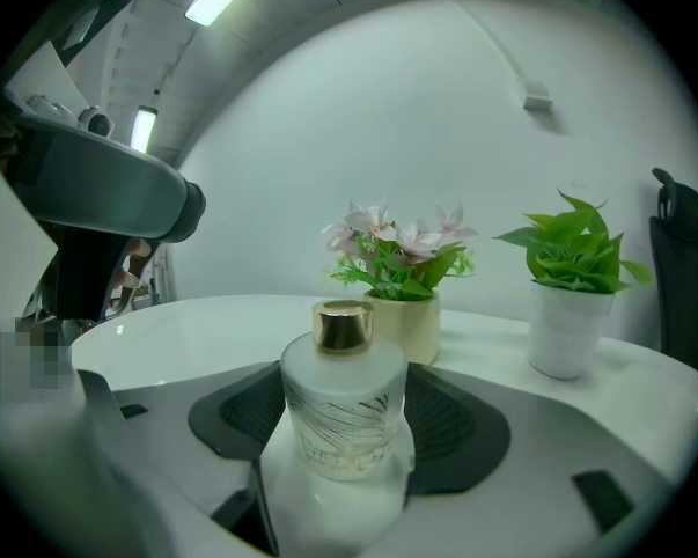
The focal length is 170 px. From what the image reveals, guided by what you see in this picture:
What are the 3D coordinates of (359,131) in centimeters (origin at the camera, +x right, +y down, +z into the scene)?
(3.4, -43.9, 42.5)

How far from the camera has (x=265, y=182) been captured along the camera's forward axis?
2.040ft

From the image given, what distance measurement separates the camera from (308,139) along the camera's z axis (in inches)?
19.94

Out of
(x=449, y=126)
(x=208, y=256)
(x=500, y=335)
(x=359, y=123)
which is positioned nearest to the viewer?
(x=500, y=335)

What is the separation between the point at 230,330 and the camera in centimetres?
29.2

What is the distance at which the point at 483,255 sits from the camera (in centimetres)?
33.9

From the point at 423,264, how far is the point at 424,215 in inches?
10.56

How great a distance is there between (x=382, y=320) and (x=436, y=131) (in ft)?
1.579

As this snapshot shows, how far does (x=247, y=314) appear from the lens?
0.374 metres

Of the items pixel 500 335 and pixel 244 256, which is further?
pixel 244 256

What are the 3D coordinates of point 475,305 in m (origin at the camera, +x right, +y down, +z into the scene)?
(0.294, 0.062, 0.359)

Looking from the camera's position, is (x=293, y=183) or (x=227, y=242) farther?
(x=227, y=242)

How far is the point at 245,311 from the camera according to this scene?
1.266 ft

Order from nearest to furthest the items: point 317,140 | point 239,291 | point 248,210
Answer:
point 317,140
point 248,210
point 239,291

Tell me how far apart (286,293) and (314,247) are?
212 millimetres

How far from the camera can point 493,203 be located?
0.312m

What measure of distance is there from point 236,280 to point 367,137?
32.75 inches

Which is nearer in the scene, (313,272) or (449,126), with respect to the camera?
(449,126)

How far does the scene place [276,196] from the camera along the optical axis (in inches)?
23.65

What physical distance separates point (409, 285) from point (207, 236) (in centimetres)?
125.7

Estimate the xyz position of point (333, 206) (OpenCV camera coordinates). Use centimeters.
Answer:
(-4.4, -21.6, 49.5)

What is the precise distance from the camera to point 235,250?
0.763m

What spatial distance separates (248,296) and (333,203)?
397 millimetres
